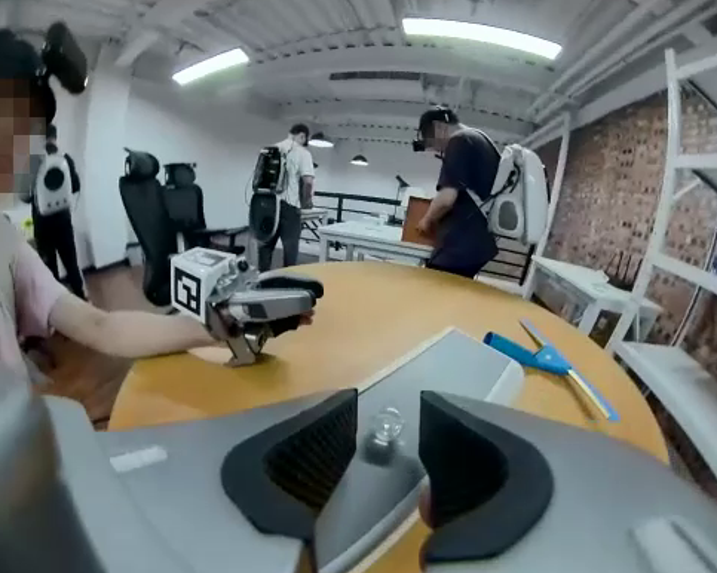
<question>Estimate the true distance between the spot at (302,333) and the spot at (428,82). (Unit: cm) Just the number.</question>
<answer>379</answer>
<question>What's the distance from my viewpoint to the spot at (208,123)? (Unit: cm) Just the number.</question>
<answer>317</answer>
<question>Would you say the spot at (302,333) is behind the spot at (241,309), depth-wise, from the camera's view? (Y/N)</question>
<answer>Y</answer>
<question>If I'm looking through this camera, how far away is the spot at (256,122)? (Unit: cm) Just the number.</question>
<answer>393</answer>
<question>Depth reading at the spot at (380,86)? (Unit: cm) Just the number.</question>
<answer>266</answer>
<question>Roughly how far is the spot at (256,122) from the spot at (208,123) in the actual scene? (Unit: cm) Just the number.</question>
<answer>107</answer>
